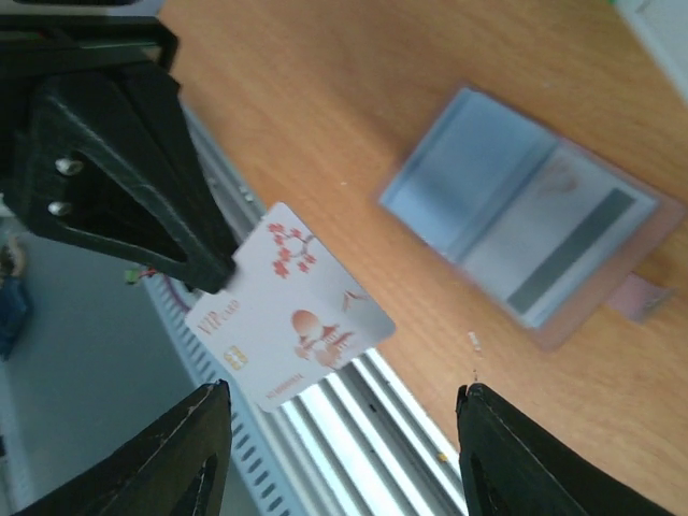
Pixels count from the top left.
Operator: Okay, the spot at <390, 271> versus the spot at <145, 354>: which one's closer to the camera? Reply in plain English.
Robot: The spot at <390, 271> is closest.
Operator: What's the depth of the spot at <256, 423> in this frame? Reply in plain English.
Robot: It's 35.1 cm away.
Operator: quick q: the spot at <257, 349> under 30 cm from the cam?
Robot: yes
